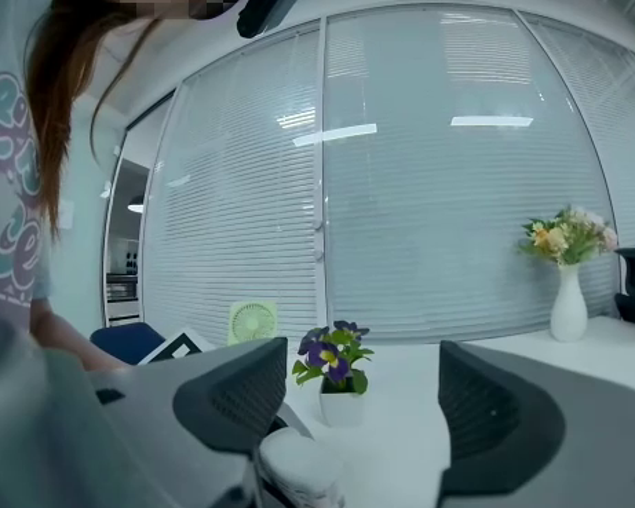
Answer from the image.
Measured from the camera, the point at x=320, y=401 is 26 cm away.
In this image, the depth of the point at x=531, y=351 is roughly 31 cm.
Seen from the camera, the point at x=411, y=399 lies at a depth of 30 cm.
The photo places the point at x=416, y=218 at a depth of 57 cm.
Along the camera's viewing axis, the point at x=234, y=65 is 98 cm out.
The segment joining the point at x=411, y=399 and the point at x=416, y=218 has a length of 48 cm.
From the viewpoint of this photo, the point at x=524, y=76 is 40 cm away.
